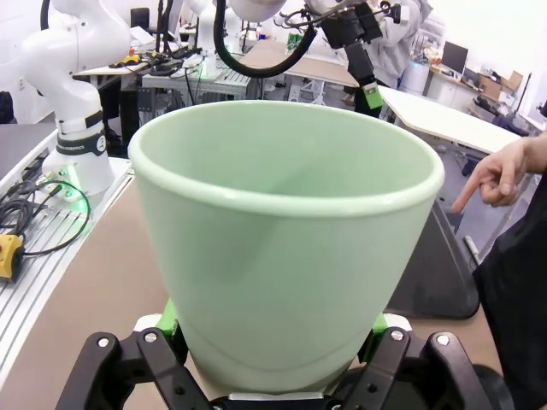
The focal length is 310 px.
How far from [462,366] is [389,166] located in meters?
0.071

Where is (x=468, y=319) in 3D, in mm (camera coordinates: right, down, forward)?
(283, 156, 370)

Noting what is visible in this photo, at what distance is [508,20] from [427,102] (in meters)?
3.303

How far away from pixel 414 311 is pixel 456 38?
4.720m

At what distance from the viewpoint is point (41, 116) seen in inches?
98.33

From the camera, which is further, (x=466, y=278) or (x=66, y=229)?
(x=66, y=229)

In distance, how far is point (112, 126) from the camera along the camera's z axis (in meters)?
2.320

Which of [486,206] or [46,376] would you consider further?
[486,206]

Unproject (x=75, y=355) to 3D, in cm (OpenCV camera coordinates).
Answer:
(-21.0, 15.2, 25.4)

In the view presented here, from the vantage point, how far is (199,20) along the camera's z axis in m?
1.390

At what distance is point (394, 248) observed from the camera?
0.203 ft

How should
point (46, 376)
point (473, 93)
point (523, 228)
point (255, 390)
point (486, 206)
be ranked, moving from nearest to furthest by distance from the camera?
point (255, 390) < point (46, 376) < point (523, 228) < point (486, 206) < point (473, 93)

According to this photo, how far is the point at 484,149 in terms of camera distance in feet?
3.438

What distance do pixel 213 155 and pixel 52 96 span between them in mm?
608

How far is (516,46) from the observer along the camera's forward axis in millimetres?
2784

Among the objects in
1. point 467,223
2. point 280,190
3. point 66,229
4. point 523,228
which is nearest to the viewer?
point 280,190

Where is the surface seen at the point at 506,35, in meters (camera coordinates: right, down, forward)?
(3.145, -2.402, 2.817)

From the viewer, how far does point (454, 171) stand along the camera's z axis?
295.1 centimetres

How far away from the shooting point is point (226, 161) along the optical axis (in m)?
0.119

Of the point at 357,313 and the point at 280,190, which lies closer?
the point at 357,313

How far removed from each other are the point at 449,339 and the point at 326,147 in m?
0.085

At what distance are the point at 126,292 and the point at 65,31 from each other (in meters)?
0.516

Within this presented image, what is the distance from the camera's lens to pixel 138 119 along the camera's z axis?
2127mm
